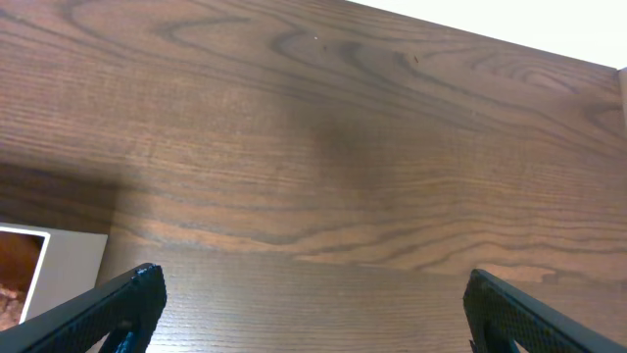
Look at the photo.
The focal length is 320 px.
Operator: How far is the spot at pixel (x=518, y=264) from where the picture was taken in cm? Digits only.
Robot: 40.6
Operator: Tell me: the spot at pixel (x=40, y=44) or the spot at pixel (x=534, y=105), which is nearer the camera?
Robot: spot at pixel (x=40, y=44)
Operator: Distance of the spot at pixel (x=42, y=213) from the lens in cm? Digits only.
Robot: 31.3
